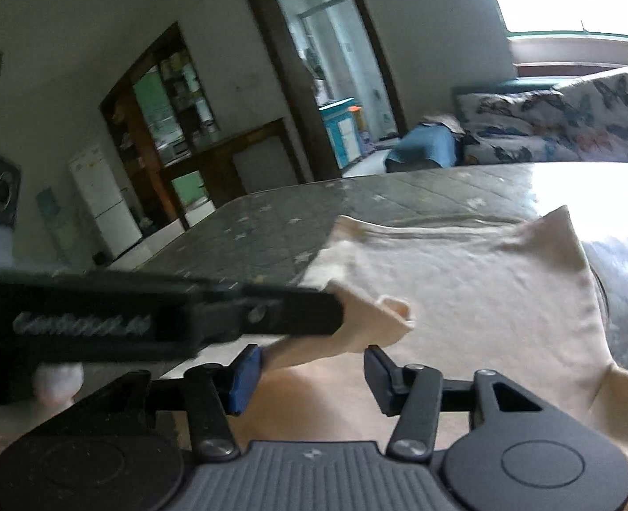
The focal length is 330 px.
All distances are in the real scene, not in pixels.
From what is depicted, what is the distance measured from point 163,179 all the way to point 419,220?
94.51 inches

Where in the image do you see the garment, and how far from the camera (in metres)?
(467, 284), 0.258 metres

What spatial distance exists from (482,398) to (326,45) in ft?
15.052

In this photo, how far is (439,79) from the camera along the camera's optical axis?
5.465 feet

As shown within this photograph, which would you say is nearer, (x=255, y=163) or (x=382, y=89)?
(x=255, y=163)

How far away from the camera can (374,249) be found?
14.17 inches

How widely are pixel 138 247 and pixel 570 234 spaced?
169.97 inches

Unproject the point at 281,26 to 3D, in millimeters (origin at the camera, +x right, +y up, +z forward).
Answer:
(-248, 1782, 2091)

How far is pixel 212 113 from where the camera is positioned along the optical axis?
8.991ft

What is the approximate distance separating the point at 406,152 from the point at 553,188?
37.09 inches

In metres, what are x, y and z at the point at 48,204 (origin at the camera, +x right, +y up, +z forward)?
(-3.468, 0.726, 3.223)

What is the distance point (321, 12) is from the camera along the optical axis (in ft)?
11.268

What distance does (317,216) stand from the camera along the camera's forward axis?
51.5cm

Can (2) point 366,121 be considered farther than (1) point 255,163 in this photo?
Yes

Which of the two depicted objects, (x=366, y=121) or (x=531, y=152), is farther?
(x=366, y=121)

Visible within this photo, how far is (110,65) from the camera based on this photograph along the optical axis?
10.076 ft

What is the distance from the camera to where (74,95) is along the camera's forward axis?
3.343 metres

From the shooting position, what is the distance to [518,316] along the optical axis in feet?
0.673
